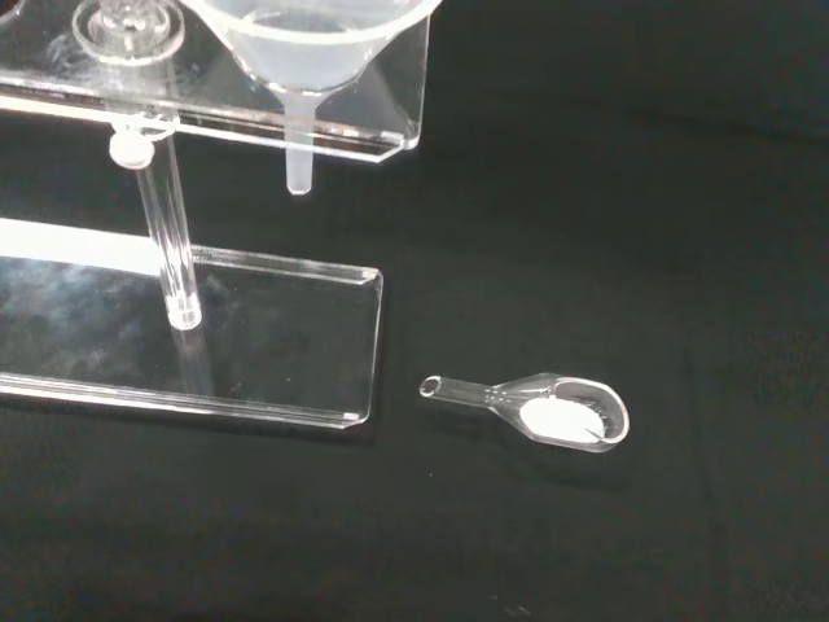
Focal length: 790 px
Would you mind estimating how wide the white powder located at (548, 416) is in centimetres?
Probably around 2.0 centimetres.
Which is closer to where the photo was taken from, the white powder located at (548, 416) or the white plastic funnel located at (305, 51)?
Closer: the white plastic funnel
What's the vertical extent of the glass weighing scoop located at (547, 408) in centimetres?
It's 1.9 centimetres tall.
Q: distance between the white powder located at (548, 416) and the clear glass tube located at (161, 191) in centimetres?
They're about 21.8 centimetres apart.
